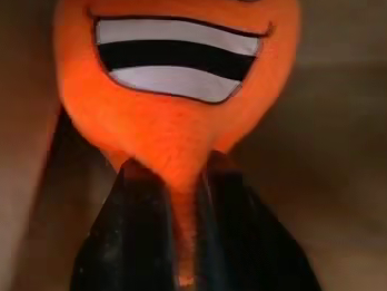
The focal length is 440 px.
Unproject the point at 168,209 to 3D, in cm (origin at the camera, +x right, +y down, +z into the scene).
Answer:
(-0.4, 1.1, 7.6)

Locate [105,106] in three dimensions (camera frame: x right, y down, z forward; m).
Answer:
(-0.019, -0.008, 0.090)

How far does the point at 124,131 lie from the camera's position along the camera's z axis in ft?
0.292

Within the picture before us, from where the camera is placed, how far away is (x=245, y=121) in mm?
102

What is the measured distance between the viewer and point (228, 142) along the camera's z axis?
0.327ft

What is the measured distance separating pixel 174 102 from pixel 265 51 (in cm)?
2.8

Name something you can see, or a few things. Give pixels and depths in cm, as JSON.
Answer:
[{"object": "orange carrot toy", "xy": [177, 47], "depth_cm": 9.3}]

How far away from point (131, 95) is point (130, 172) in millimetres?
17

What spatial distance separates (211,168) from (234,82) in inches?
0.87

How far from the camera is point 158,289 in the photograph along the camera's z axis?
0.065 m

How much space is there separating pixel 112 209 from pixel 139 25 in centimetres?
4.2

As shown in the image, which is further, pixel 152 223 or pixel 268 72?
pixel 268 72

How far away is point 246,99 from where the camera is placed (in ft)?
0.331

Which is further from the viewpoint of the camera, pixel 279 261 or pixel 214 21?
pixel 214 21

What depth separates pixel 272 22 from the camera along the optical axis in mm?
108

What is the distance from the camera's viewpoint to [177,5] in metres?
0.098

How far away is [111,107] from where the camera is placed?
0.295ft
